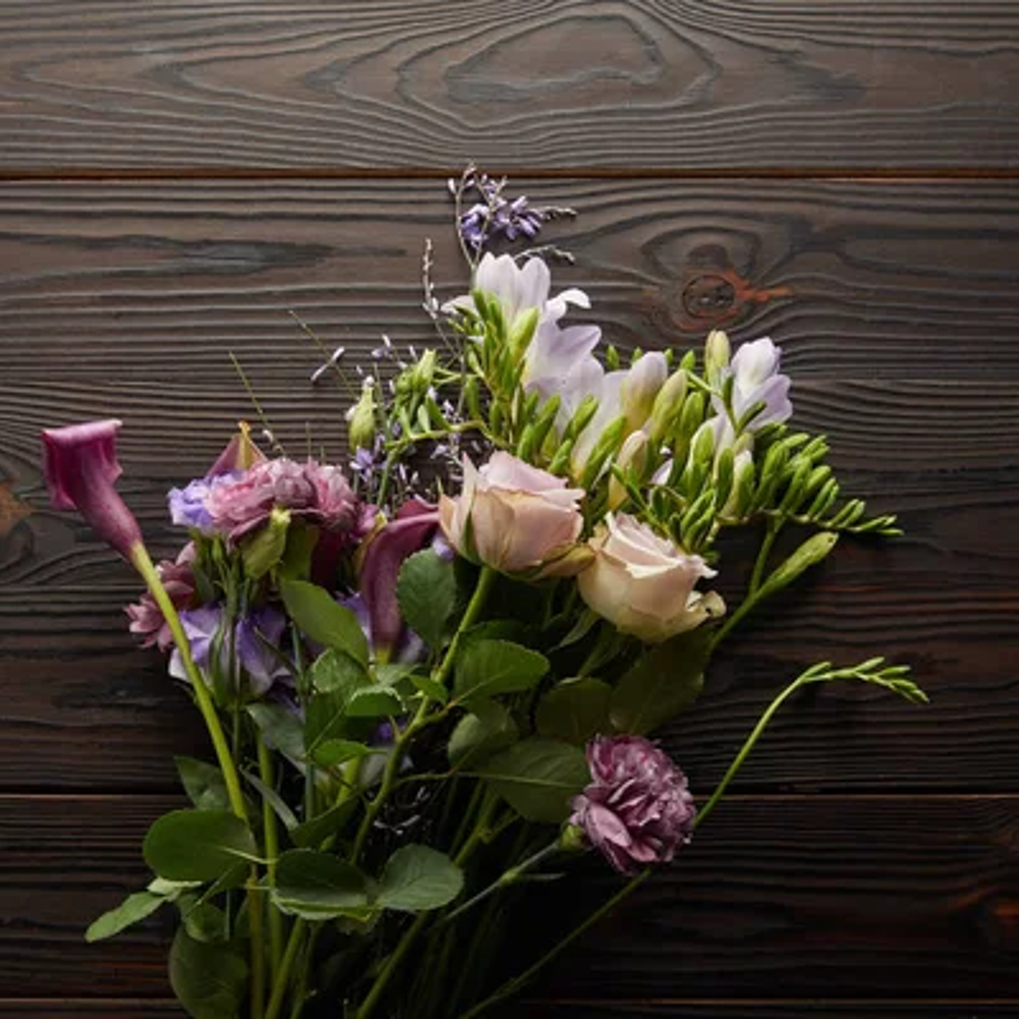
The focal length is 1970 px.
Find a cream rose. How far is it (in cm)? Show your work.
Position in the image: (645, 582)
Endpoints: (589, 543), (704, 620)
Size in pixels = √((704 − 589)² + (620 − 543)²) = 138 px
Physical size ≈ 5.2 cm
Depth = focal length × physical size ÷ size in pixels = 1970 × 5.2 ÷ 138 = 74.2 cm
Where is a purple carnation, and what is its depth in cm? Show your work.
Position in the image: (635, 803)
Endpoints: (612, 737), (653, 862)
Size in pixels = √((653 − 612)² + (862 − 737)²) = 132 px
Physical size ≈ 5.0 cm
Depth = focal length × physical size ÷ size in pixels = 1970 × 5.0 ÷ 132 = 74.6 cm
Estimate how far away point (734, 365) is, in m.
0.825
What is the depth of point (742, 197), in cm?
89.1
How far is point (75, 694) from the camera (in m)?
0.877
